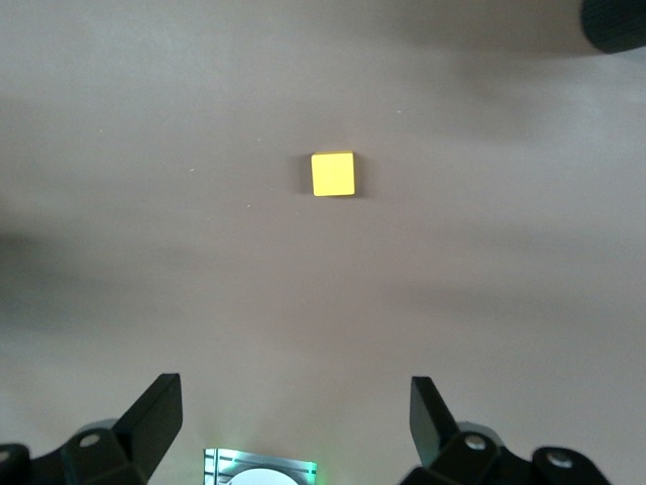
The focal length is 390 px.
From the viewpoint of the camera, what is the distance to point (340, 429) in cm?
63.9

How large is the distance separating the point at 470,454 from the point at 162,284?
55.7 centimetres

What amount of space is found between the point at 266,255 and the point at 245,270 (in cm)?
4.0

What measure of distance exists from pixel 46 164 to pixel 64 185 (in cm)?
3.5

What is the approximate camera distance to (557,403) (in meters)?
0.60

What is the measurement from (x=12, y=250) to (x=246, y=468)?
514mm

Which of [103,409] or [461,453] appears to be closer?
[461,453]

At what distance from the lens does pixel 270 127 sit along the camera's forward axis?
50.4 cm

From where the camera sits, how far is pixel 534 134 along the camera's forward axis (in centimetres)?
48.6

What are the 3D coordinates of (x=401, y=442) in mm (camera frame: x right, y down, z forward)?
(124, 325, 638)

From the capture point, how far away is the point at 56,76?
1.644 feet

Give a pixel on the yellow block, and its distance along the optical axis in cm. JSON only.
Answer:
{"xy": [333, 175], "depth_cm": 46.7}

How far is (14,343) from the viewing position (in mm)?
629

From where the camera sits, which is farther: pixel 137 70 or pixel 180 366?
pixel 180 366

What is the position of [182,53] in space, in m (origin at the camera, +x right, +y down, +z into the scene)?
(-0.179, -0.238, 0.483)

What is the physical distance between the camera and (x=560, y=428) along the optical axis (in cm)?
61.1

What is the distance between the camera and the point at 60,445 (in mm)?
688

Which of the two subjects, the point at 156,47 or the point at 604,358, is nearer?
the point at 156,47
